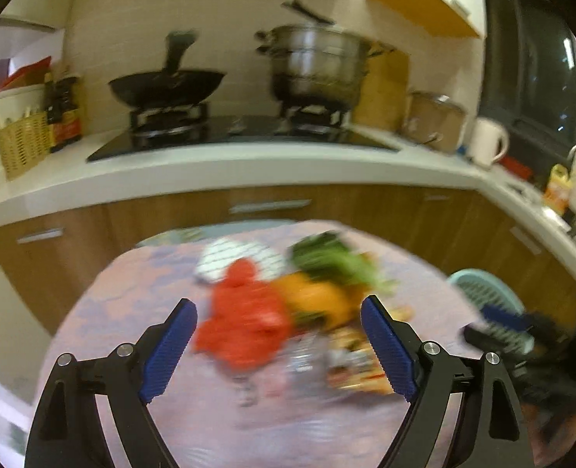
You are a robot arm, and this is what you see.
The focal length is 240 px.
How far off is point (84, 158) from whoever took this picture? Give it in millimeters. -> It's 343 millimeters away.
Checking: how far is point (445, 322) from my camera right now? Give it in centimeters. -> Approximately 25.6 centimeters.
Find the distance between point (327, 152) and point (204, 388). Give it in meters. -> I'd say 0.409 meters.
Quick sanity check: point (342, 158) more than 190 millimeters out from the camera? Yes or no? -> yes
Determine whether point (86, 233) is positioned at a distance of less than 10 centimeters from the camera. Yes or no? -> no
